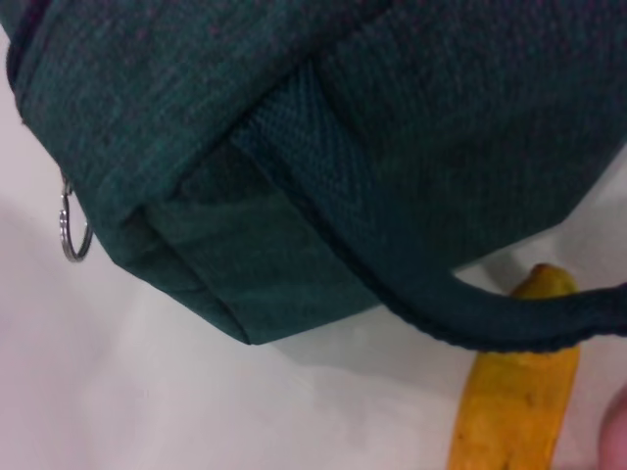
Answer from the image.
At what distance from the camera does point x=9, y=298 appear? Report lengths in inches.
About 13.8 inches
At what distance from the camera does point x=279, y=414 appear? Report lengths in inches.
About 11.1 inches
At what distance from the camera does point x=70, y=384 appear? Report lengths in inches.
About 12.7 inches
